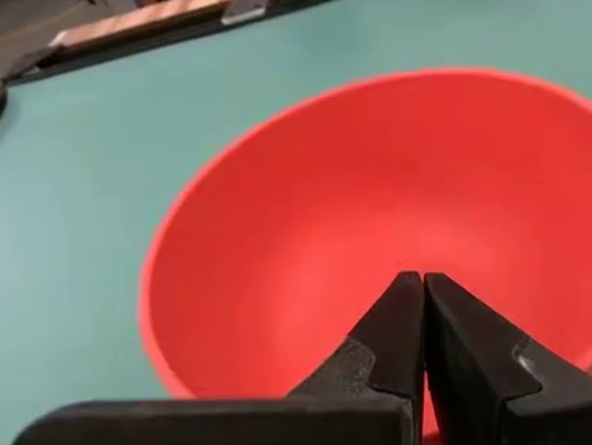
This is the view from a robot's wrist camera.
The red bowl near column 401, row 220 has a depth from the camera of 216 mm.
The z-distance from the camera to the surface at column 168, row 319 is 160 mm.
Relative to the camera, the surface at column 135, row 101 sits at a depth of 528 mm.
